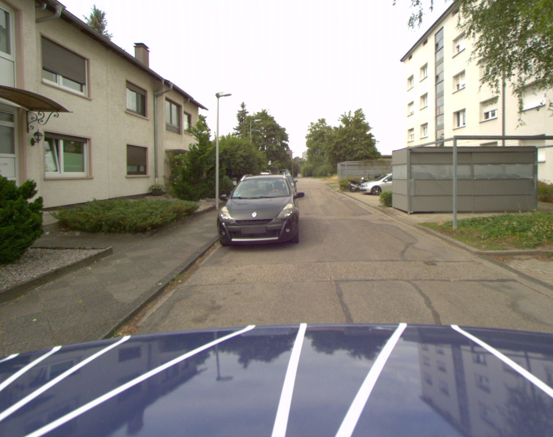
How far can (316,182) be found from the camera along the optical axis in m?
35.1

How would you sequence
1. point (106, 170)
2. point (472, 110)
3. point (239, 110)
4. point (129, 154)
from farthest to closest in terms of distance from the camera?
1. point (239, 110)
2. point (472, 110)
3. point (129, 154)
4. point (106, 170)

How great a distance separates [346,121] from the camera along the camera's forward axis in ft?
94.7

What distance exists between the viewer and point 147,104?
14.3 m

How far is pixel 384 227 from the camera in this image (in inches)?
344

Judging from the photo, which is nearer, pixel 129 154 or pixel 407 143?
pixel 129 154

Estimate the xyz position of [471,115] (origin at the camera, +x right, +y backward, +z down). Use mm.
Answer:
(13472, -18146, -6947)

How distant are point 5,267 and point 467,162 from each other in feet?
37.6

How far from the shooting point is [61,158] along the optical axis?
11.8m

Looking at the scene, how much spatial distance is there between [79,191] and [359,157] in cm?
2331

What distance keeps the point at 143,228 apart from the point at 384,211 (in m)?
8.55

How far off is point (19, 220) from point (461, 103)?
2406 cm

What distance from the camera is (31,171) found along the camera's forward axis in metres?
7.85

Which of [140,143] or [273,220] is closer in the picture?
[273,220]

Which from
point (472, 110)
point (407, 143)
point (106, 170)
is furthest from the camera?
point (407, 143)

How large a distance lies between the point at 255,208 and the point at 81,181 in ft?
24.8

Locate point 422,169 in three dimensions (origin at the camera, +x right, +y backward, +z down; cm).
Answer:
(499, -939, -165)

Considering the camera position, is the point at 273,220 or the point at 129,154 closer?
the point at 273,220

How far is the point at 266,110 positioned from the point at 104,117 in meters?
36.8

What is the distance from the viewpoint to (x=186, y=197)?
40.5 feet

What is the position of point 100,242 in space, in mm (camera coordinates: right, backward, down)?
(-3718, -6881, 465)

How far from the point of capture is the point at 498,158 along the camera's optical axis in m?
9.10

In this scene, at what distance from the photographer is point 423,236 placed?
727cm
